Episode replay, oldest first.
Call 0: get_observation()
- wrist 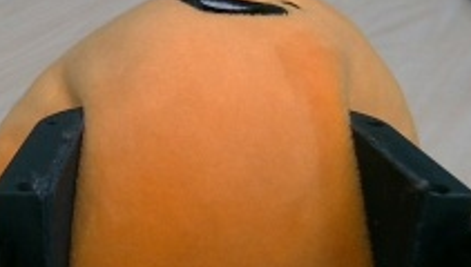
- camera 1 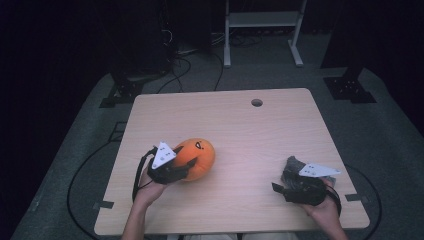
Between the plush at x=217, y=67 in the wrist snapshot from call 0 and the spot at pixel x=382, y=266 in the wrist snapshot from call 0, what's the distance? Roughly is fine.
0.04 m.
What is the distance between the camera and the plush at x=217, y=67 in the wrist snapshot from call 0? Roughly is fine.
0.09 m.
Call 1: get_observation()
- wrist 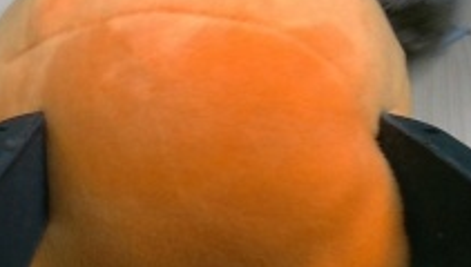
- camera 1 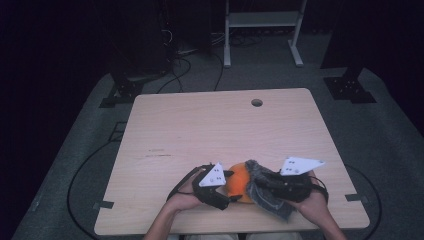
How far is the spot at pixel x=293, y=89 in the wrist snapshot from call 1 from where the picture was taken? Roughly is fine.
0.08 m.
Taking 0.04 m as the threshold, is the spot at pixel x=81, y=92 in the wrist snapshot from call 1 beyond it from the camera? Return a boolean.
True
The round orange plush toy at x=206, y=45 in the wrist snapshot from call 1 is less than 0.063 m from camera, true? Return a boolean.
False
